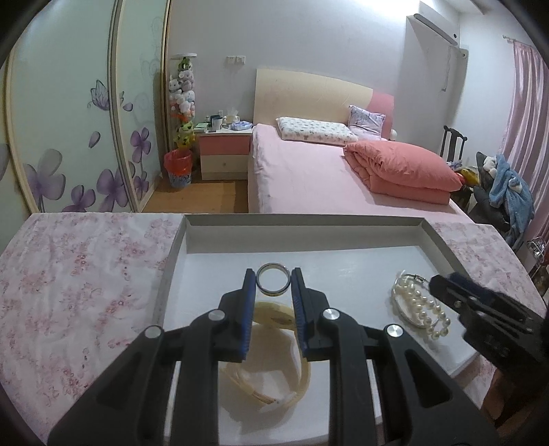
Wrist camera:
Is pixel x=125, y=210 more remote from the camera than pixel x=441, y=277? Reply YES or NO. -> YES
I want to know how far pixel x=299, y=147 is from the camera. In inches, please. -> 56.0 inches
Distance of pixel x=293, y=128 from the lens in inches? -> 59.2 inches
